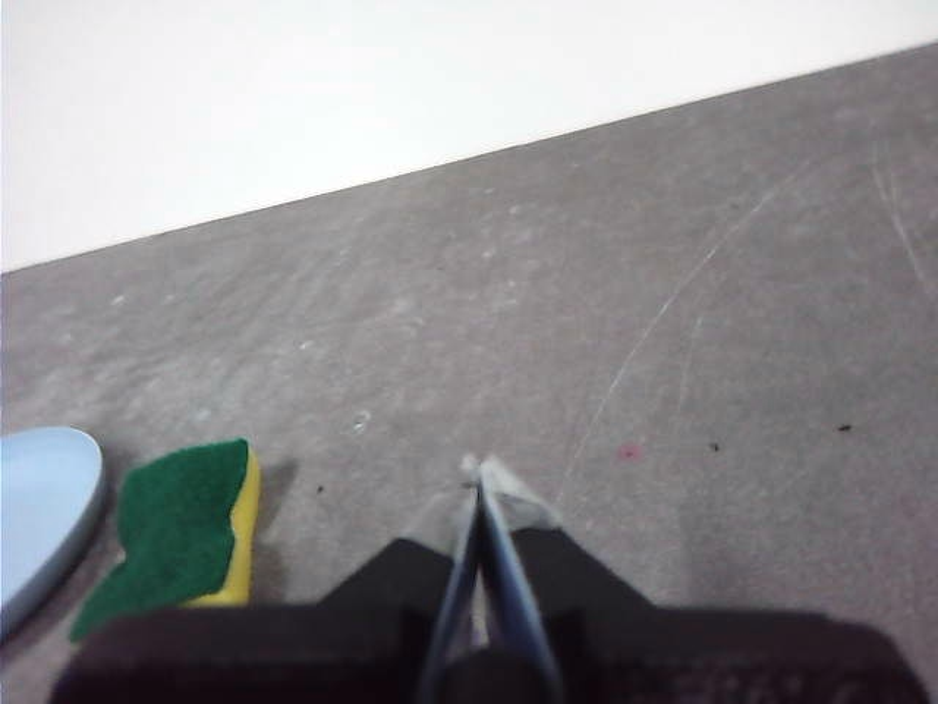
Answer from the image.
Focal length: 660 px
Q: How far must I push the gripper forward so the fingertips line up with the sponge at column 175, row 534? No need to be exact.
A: About 13 cm.
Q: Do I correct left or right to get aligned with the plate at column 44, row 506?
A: Left.
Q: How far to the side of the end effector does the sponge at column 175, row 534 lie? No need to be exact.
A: Left: 13 cm.
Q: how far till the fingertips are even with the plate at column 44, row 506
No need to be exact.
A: About 21 cm.
